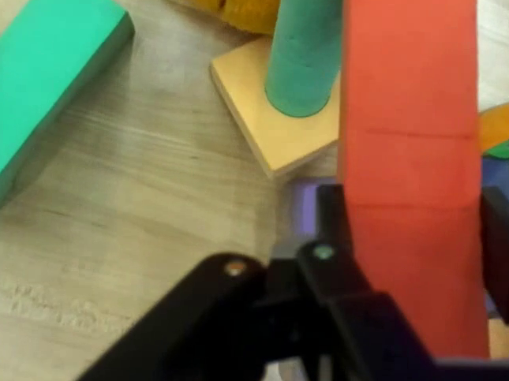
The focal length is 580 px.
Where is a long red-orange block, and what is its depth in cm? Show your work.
Location: (409, 164)
Edge pixels: (340, 130), (478, 126)
Size in the image = sqrt((478 - 340)^2 + (130 - 126)^2) = 138 px
Physical size: about 3.9 cm
Depth = focal length * physical size / size in the image = 580 * 3.9 / 138 = 16.4 cm
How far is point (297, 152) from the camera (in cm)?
35.3
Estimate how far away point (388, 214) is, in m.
0.16
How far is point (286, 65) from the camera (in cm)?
28.4
